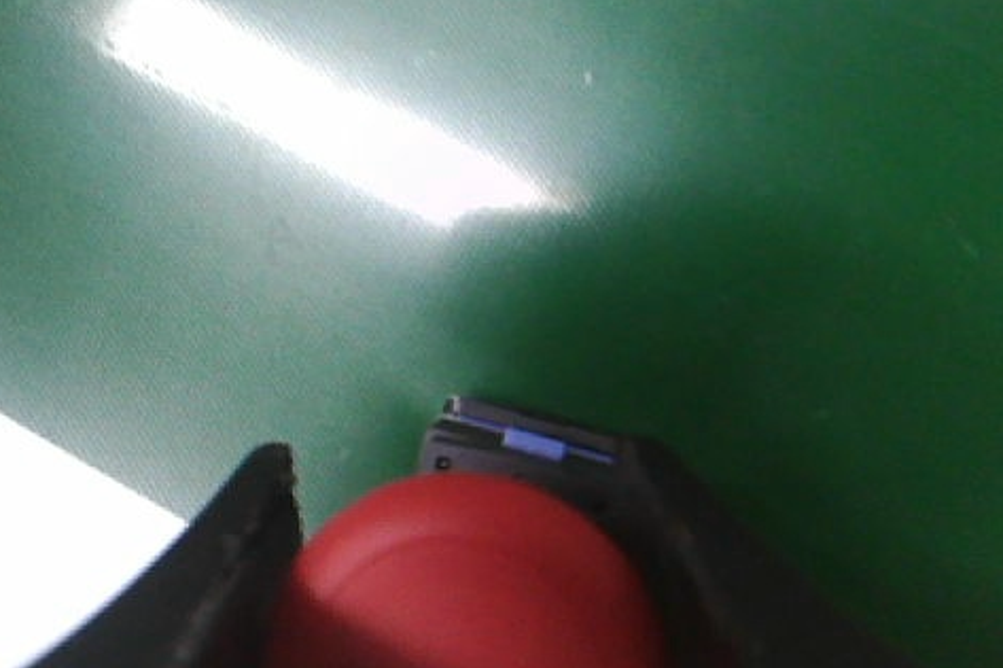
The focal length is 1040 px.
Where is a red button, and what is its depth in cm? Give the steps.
Pixel: (463, 624)
Edges: (274, 622), (658, 622)
Size in pixels = 658 - 274 = 384 px
True size ≈ 3.3 cm
Depth = focal length · true size / size in pixels = 1040 · 3.3 / 384 = 8.9 cm
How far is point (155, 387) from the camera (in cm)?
17.6
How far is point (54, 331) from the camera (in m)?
0.178
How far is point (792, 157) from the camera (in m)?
0.164
